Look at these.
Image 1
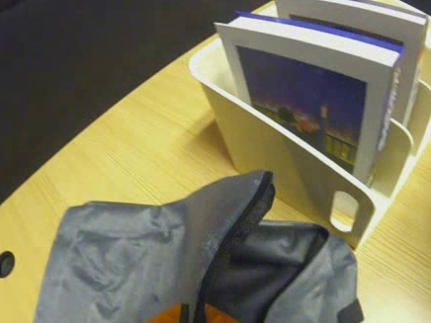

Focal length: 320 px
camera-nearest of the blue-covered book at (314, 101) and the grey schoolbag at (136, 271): the blue-covered book
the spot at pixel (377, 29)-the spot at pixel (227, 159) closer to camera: the spot at pixel (377, 29)
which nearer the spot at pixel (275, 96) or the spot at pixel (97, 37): the spot at pixel (275, 96)
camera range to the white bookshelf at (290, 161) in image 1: 31.0 centimeters
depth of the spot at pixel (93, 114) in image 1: 59.1 centimeters
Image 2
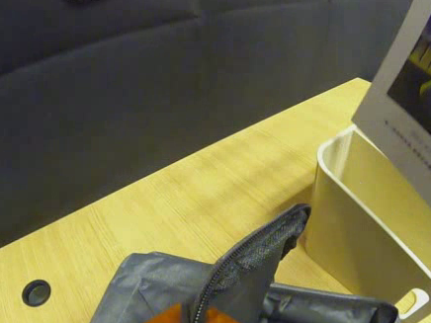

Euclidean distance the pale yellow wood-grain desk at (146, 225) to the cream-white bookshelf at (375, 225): 37.0 centimeters
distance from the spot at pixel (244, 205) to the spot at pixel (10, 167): 39.2 centimeters
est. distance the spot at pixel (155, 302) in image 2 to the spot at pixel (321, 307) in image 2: 20.9 centimeters
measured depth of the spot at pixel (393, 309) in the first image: 28.8 centimeters
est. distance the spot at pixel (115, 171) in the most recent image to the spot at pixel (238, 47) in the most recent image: 33.3 centimeters
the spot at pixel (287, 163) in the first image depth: 32.0 centimeters
